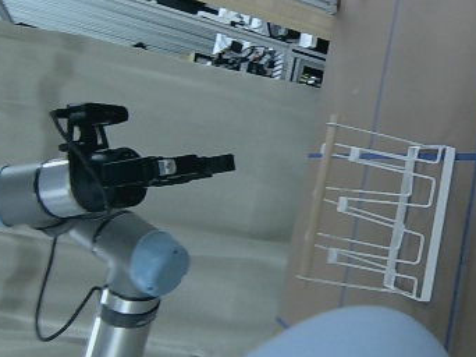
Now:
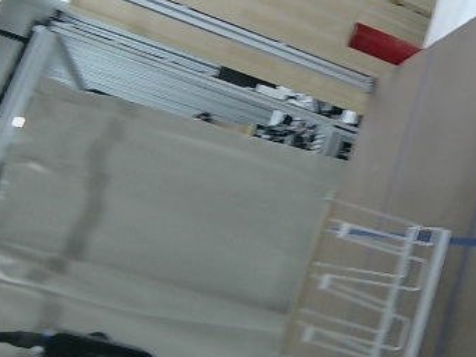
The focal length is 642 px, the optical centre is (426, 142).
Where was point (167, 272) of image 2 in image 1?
hidden
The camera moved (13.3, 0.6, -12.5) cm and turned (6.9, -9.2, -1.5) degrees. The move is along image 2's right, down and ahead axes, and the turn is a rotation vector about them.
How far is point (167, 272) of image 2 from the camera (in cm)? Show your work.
Same point in image 1: hidden, so can't triangulate
Depth ≈ 206.9 cm
